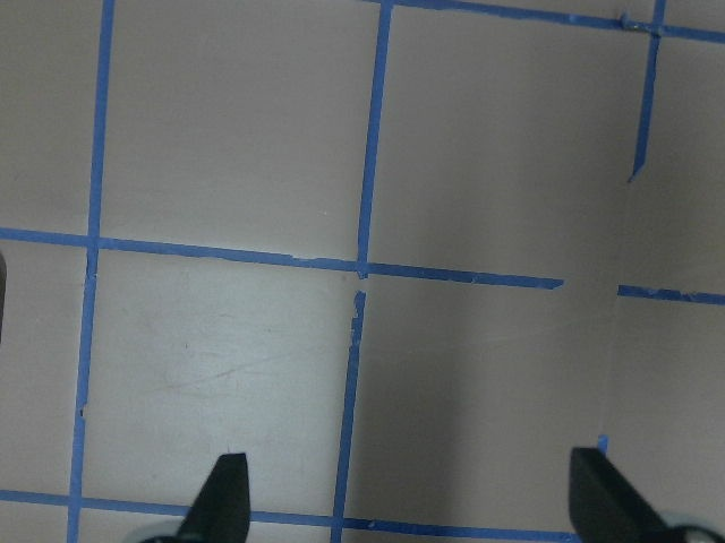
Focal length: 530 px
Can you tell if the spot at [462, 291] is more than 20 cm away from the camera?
Yes
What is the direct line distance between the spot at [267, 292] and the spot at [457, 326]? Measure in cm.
The distance separating the spot at [267, 292] and the spot at [457, 326] is roughly 17.4 cm.
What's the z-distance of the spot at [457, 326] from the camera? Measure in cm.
The spot at [457, 326] sits 48.0 cm from the camera.
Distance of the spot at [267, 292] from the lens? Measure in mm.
The camera is separated from the spot at [267, 292] by 473 mm.
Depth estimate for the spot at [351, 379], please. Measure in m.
The estimated depth of the spot at [351, 379] from the camera is 0.480 m.
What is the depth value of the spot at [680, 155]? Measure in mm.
Along the camera's viewing axis, the spot at [680, 155] is 477 mm out.
